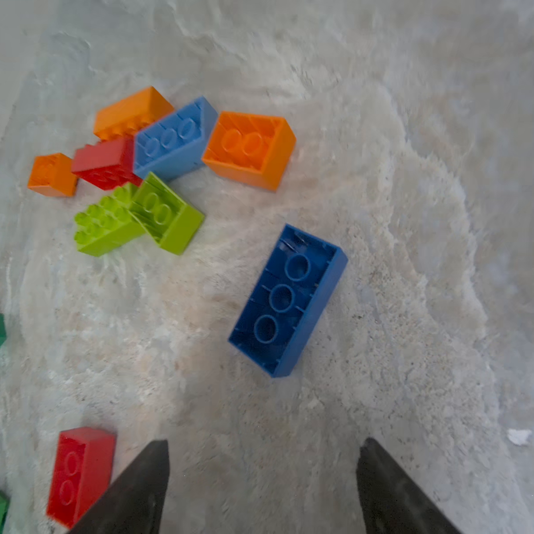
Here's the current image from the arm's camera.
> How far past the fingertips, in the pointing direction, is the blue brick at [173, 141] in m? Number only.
0.151
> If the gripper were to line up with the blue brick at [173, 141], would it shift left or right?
left
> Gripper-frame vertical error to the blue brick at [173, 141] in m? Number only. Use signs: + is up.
0.075
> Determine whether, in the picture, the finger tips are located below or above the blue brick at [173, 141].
below
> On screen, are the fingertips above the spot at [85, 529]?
yes
